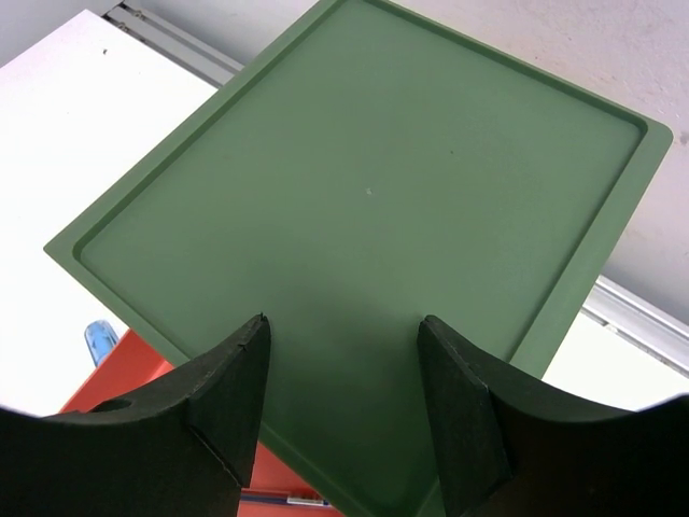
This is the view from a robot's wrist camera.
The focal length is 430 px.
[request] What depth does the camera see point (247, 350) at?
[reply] 0.113 metres
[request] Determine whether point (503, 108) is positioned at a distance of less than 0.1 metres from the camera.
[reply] No
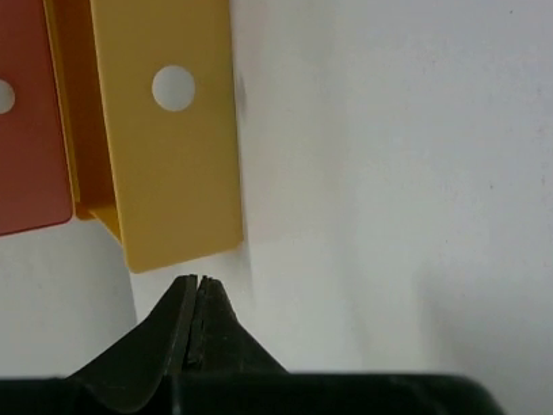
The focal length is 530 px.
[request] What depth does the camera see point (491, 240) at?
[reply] 0.148 metres
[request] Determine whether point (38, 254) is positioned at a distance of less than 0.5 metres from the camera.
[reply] No
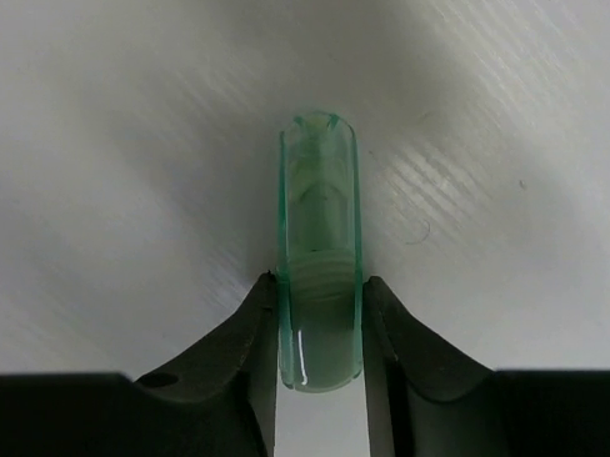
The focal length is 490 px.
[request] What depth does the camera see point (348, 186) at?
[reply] 0.133 metres
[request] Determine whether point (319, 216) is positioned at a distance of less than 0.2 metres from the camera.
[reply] Yes
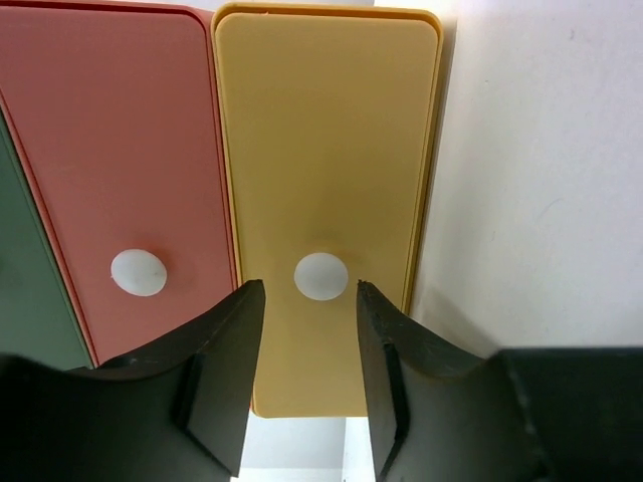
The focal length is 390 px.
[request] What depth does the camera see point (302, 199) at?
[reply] 0.142 metres
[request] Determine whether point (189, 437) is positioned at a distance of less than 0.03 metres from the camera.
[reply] No
